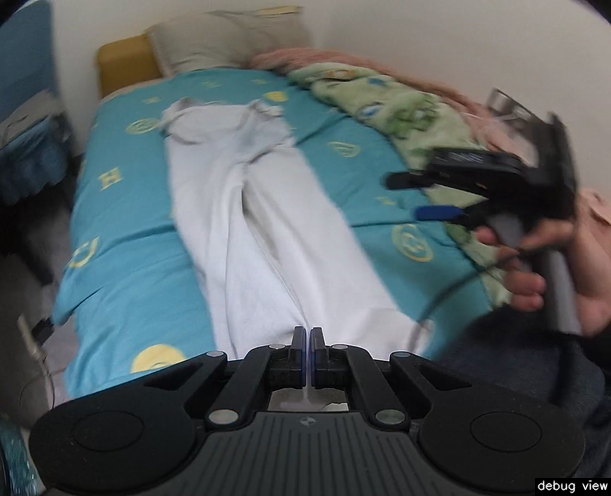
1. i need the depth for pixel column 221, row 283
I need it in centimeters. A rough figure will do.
30
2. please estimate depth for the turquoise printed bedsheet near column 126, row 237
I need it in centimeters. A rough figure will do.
33
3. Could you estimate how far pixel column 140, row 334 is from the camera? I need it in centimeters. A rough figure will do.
26
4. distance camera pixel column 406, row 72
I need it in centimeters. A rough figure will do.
88
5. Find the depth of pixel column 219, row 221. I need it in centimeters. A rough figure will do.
34
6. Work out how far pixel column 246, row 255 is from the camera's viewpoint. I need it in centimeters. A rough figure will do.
30
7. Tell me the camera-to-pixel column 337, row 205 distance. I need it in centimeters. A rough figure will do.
44
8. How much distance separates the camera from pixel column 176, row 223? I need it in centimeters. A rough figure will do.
35
